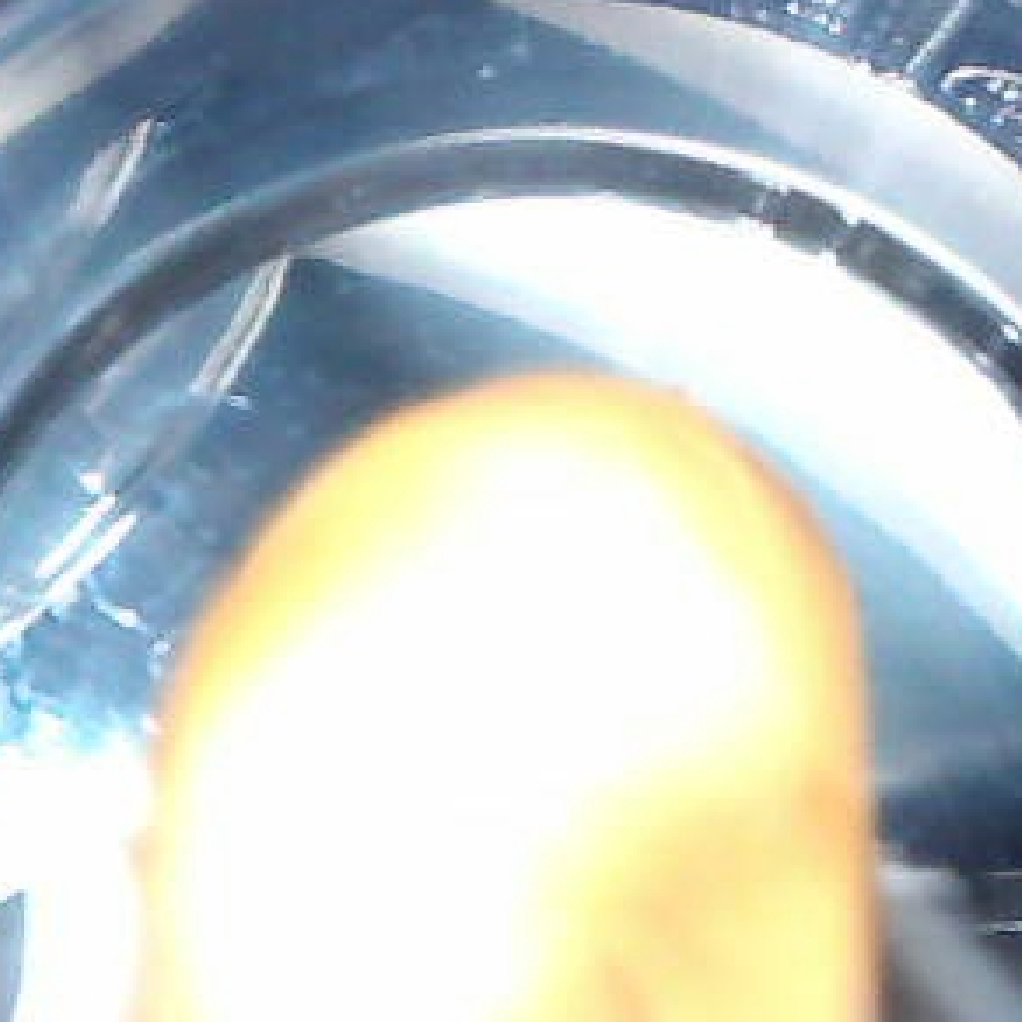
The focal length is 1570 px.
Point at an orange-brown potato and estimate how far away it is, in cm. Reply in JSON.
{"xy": [505, 1020], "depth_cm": 8.5}
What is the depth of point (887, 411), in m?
0.181
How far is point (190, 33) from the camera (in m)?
0.164
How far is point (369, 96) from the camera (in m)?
0.176
